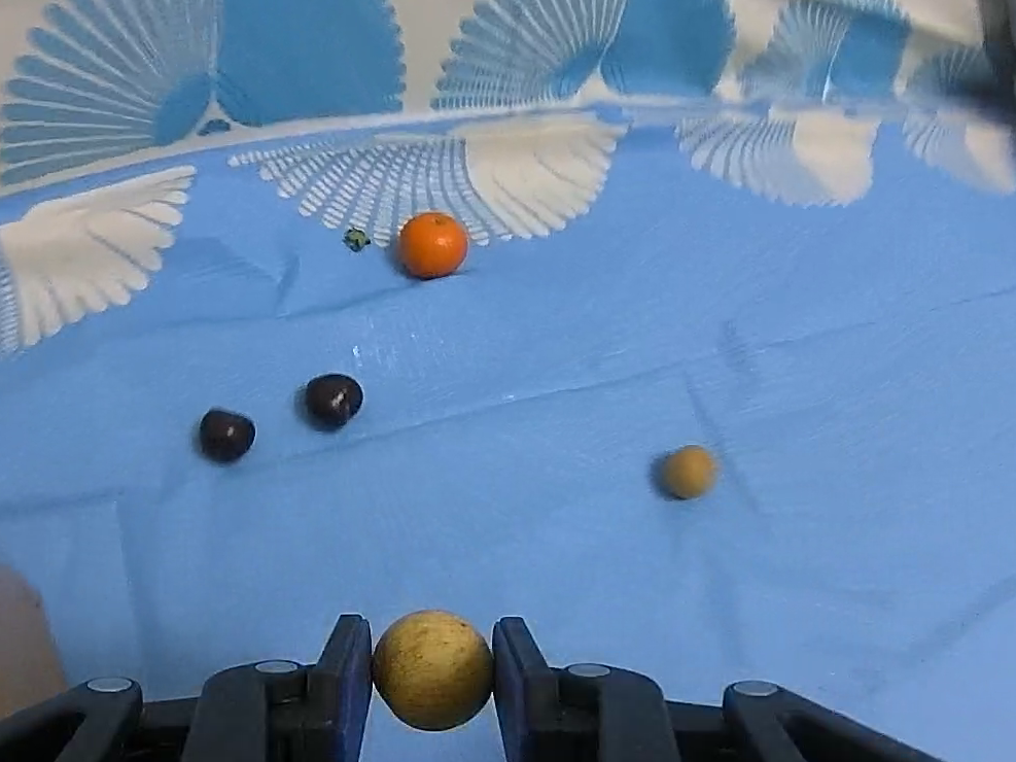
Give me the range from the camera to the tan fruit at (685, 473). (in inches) I'd say 14.6 inches.
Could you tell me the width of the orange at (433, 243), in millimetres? Around 42 millimetres across.
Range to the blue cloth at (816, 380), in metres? 0.432 metres, roughly.
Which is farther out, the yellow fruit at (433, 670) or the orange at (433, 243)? The orange is more distant.
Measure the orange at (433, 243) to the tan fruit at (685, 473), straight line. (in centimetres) Roughly 18.5 centimetres.
